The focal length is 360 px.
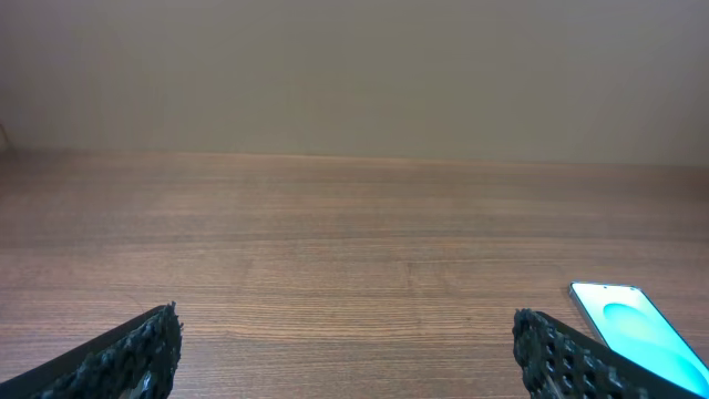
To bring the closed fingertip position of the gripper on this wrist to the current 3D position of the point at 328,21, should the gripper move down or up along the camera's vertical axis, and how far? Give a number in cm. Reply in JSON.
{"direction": "up", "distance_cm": 29.6}

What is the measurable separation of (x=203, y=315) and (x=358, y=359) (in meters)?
0.14

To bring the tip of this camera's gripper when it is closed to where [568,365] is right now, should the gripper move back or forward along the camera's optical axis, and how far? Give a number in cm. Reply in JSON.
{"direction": "back", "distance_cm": 1.9}

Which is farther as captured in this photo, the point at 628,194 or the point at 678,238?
the point at 628,194

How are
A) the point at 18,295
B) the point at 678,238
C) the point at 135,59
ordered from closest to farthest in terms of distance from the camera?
the point at 18,295 < the point at 678,238 < the point at 135,59

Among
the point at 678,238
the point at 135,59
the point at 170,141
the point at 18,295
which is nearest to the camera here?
the point at 18,295

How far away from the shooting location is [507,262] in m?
0.40

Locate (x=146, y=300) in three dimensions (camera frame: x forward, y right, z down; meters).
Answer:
(0.324, -0.190, 0.091)

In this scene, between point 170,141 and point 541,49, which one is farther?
point 170,141

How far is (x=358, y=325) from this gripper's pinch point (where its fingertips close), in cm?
22.9

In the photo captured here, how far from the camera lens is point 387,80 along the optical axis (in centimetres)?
56.9

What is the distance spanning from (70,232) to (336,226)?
30.5 cm

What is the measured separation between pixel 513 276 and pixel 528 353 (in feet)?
1.01

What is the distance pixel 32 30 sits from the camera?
0.52 m

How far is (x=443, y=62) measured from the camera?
558mm

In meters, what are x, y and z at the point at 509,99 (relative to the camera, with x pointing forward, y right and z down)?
(0.591, 0.255, -0.168)

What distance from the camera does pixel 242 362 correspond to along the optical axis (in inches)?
10.83

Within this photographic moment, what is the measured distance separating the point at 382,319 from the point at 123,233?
12.31 inches

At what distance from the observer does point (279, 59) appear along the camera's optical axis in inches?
21.59

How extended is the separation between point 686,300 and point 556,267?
120 mm

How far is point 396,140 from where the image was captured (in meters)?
0.62

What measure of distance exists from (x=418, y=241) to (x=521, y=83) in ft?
1.13

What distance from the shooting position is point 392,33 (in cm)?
53.5

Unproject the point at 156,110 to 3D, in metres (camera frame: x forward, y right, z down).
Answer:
(0.581, -0.323, -0.147)

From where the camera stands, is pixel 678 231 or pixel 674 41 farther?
pixel 674 41

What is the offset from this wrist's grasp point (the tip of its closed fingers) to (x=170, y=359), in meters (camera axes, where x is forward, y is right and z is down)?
(-0.005, -0.046, 0.007)

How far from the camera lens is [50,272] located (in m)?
0.35
